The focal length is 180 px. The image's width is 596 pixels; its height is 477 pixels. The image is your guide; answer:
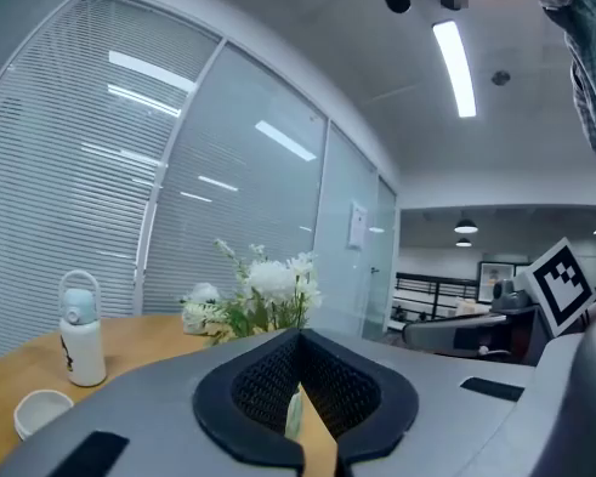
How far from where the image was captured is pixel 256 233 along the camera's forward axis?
1059 millimetres

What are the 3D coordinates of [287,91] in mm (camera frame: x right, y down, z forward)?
(-82, -1141, 1192)

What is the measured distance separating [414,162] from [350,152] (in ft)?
6.075

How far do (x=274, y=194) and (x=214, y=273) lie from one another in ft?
1.977

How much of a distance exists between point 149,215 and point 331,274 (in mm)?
1372

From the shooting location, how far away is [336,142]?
1631mm

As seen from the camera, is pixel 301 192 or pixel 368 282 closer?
pixel 301 192

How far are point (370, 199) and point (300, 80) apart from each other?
1.485 meters

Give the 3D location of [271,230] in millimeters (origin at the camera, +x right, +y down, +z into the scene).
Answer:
(-166, -53, 1130)

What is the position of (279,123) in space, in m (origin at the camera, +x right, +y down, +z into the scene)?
(-0.126, -0.809, 1.153)

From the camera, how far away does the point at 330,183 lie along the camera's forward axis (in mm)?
1547

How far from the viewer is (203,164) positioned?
0.828 metres

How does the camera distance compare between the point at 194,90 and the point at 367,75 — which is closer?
the point at 194,90

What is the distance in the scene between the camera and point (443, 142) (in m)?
2.424

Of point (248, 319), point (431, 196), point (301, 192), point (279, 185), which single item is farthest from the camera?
point (431, 196)

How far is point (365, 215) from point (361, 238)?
29.1 cm

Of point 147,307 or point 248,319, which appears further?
point 147,307

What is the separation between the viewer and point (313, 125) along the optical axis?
1.398 m

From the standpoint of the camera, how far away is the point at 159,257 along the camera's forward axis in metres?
0.706

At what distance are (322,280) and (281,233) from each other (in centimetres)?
57.7

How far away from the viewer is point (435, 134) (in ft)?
7.954

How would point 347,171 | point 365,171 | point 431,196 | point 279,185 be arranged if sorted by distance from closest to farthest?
point 279,185, point 347,171, point 365,171, point 431,196

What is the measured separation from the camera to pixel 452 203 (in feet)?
7.446
